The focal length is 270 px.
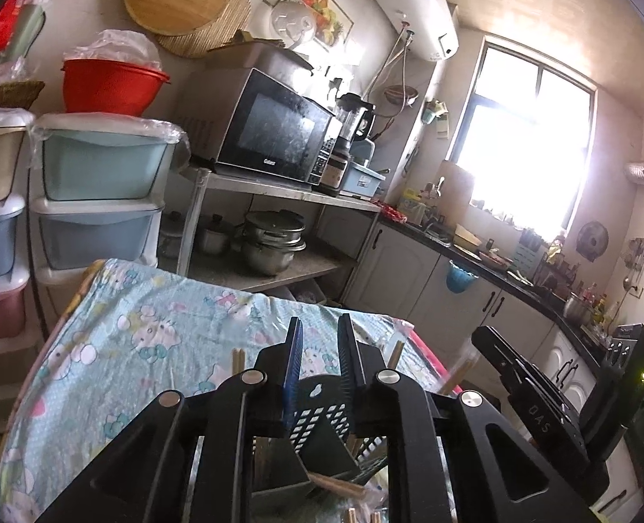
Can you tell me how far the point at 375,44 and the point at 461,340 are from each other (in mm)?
1892

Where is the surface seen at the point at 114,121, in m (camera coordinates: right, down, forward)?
(-0.380, -0.259, 0.337)

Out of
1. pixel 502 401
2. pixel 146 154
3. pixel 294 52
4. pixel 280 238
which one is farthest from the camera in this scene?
pixel 502 401

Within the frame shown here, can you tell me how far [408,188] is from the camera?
194.4 cm

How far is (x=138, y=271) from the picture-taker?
1.528 ft

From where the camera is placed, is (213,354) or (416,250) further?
(416,250)

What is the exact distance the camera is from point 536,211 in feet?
5.051

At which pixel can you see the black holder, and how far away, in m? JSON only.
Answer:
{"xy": [318, 417], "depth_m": 0.243}

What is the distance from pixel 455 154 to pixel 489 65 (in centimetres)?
101.2

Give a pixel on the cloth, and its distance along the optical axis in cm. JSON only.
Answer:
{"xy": [142, 330], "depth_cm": 35.5}

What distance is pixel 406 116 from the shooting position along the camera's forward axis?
162.5 cm

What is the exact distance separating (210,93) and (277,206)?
828 mm

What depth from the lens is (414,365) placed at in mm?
560

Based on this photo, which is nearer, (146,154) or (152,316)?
(152,316)

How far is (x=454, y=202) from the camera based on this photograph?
5.831ft

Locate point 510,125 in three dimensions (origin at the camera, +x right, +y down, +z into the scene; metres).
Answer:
(1.520, -1.088, 1.576)

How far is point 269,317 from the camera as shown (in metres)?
0.537

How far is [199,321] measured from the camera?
0.439 metres

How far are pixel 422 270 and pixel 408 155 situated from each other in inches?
34.44
